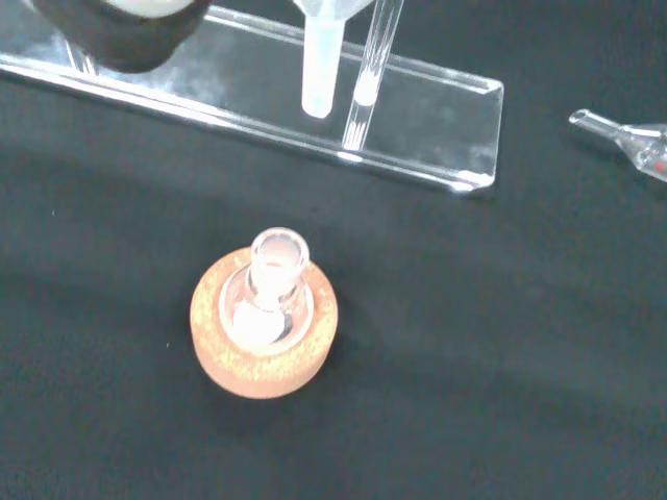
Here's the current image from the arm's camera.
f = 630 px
Measured from the camera, the spot at (385, 222) is 41.2 cm away.
In camera coordinates, the spot at (346, 416) has a depth of 34.9 cm.
Comparing how far the spot at (35, 158) and the spot at (493, 80) are from the camera, the nearer is the spot at (35, 158).
The Euclidean distance from the spot at (479, 80) to the stand post located at (370, 73) measures 10.4 cm.
The range from the camera to the spot at (383, 139) is 44.1 cm.
